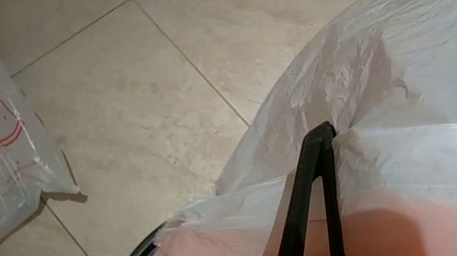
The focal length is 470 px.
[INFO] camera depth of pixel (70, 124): 80 cm
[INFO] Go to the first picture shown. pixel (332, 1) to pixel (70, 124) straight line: 50 cm
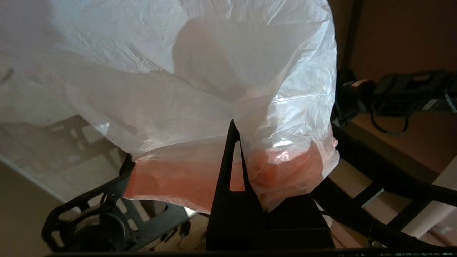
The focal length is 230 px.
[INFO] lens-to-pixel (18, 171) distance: 75 cm
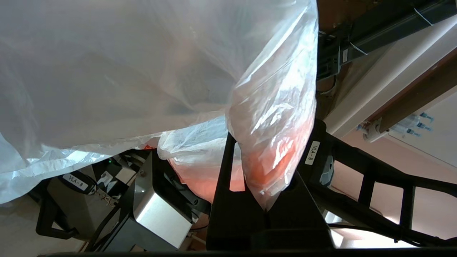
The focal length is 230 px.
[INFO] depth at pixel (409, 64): 57 cm
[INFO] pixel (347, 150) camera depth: 33 cm
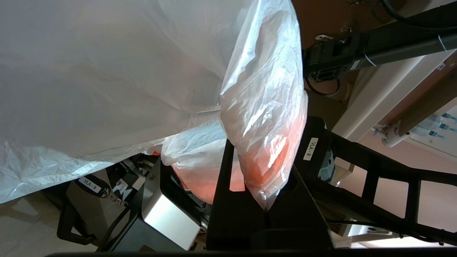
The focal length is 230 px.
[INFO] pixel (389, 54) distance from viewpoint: 41 cm
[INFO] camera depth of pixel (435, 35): 35 cm
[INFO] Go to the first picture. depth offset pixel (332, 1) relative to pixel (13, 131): 14 cm
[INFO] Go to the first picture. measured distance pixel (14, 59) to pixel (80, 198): 27 cm
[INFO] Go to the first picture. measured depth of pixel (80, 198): 77 cm
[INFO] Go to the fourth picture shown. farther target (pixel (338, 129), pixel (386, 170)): Pixel (338, 129)
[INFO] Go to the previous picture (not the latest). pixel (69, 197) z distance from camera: 45 cm
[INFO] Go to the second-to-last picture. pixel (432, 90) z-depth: 90 cm
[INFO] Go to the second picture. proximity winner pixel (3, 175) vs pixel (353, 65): Pixel (3, 175)
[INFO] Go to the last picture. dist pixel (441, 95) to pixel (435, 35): 73 cm
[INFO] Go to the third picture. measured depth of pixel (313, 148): 31 cm
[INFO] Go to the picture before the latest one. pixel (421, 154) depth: 111 cm
